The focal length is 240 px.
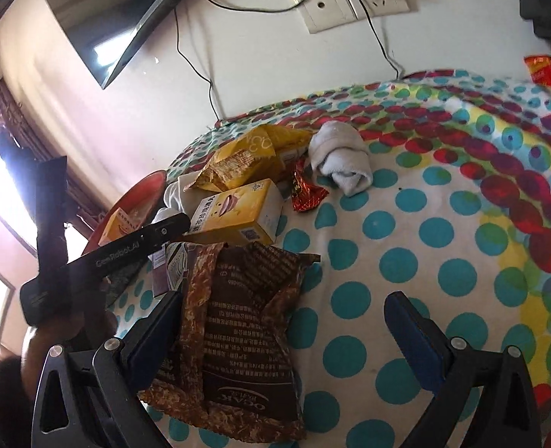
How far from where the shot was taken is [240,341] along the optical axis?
0.299 ft

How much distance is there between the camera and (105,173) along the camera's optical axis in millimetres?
1197

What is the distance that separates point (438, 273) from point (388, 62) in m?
0.34

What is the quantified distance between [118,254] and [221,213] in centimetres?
9.6

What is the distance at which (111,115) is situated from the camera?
26.63 inches

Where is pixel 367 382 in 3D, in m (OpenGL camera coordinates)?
(0.045, -0.079, -0.091)

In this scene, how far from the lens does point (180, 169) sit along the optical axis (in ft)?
1.56

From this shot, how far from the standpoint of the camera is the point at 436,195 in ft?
0.46

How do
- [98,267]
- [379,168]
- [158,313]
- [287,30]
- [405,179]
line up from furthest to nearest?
[287,30] > [379,168] > [405,179] > [98,267] > [158,313]

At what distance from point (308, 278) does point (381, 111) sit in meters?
0.23

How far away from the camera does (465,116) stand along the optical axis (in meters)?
0.17

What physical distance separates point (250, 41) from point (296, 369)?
475 millimetres

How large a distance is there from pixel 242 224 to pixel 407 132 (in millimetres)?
187

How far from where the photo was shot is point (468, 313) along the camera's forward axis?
0.276ft

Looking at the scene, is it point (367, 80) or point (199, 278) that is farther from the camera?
point (367, 80)

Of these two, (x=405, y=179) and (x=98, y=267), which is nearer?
(x=98, y=267)

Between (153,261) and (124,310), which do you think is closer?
(153,261)

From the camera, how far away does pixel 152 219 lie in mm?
291

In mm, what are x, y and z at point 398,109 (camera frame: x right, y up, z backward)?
(150, 141, -235)

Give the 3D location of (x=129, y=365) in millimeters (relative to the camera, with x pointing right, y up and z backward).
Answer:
(-49, -46, -56)

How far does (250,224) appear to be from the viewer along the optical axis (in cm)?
17.5

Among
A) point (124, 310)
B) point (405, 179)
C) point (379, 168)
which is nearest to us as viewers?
point (405, 179)

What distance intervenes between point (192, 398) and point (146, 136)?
2.798 ft
